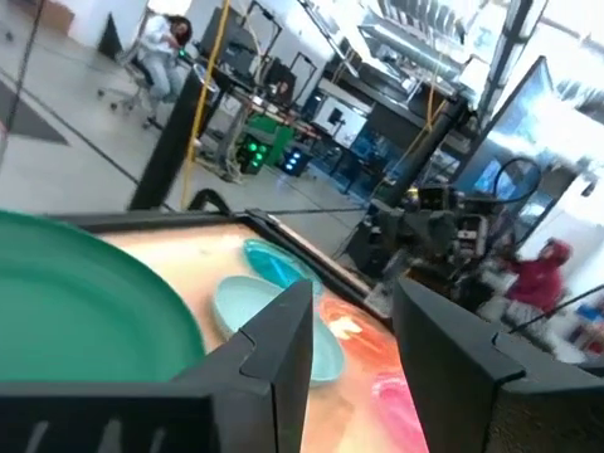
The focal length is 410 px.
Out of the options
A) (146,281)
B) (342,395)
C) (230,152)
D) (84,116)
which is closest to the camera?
(146,281)

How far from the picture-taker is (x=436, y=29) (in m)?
4.67

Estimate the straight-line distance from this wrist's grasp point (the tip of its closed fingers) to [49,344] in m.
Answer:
0.28

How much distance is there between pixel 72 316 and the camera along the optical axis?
12.90 inches

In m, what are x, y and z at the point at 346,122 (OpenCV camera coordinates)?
(0.612, -1.414, 5.563)

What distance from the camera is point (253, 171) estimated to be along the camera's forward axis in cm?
523.6

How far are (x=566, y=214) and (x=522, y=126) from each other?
3859 millimetres

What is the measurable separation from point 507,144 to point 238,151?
4093 millimetres

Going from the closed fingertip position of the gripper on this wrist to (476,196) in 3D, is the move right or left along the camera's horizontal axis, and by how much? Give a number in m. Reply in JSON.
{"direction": "right", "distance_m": 0.272}

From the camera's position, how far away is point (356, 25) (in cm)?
529.1

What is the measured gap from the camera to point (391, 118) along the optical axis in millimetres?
5429

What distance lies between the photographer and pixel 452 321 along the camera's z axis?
0.08m

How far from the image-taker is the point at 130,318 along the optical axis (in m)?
0.36

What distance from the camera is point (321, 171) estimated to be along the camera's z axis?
584.5cm

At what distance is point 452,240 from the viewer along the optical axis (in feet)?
1.83

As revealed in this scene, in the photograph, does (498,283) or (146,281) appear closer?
(146,281)

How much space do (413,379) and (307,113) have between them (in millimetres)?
5771

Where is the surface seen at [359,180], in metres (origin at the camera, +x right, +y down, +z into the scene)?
(0.805, -0.641, 5.709)

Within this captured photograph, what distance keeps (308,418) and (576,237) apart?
4.95m

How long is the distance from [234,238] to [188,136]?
3.556 feet

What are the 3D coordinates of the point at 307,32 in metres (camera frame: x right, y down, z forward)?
(0.075, -2.506, 5.261)

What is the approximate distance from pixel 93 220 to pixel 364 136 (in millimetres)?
5354

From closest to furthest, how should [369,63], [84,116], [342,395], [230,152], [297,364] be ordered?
[297,364]
[342,395]
[84,116]
[230,152]
[369,63]

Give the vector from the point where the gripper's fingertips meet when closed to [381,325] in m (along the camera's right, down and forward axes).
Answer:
(0.132, 0.158, 0.622)

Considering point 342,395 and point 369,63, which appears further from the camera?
point 369,63

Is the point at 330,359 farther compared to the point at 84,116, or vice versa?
the point at 84,116

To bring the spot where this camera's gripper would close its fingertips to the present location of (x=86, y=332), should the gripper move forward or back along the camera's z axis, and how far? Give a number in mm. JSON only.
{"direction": "forward", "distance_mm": 212}
